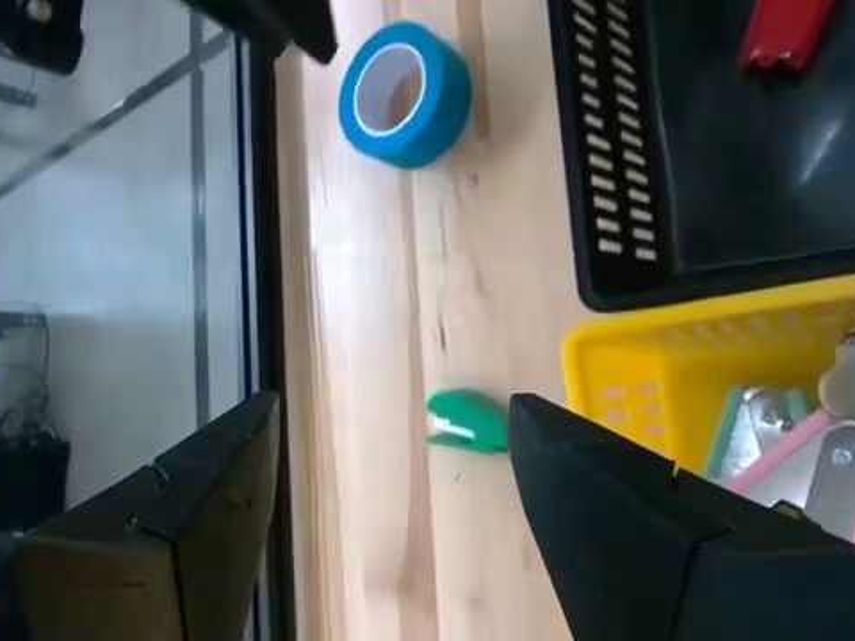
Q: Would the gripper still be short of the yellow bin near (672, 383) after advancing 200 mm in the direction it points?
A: No
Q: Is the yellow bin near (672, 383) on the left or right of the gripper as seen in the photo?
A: Right
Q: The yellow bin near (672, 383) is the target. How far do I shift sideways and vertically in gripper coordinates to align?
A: Right 97 mm, then down 29 mm
